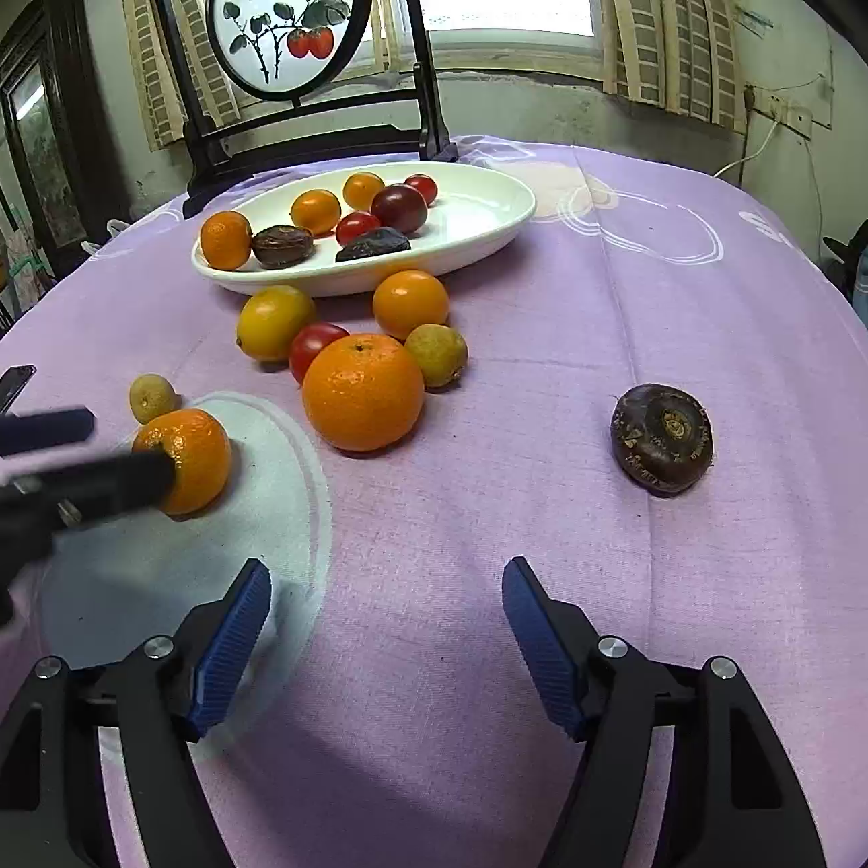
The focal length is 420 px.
**The white plate located at column 480, row 208 doesn't move. Which direction in the frame, up or down, does the lilac cloth located at column 406, row 748 have to travel to reach it?**
Up.

**For the lilac cloth located at column 406, row 748 to end up at the dark wrinkled fruit located at column 660, row 429, does it shift right or left?**
Right.

**relative to the camera, is the big orange located at column 365, row 384 farther or closer than the lilac cloth located at column 406, row 748?**
Farther.

**which direction in depth does the red tomato located at column 316, row 335 travel to get to the white plate located at column 480, row 208: farther from the camera or closer to it?**
Farther.

**In terms of the image's left and right, which way does the dark wrinkled fruit located at column 660, row 429 go to reach the big orange located at column 365, row 384?**
Left.

**To get to the big orange located at column 365, row 384, what vertical direction in the photo does the lilac cloth located at column 406, row 748 need to move in?**
Up.

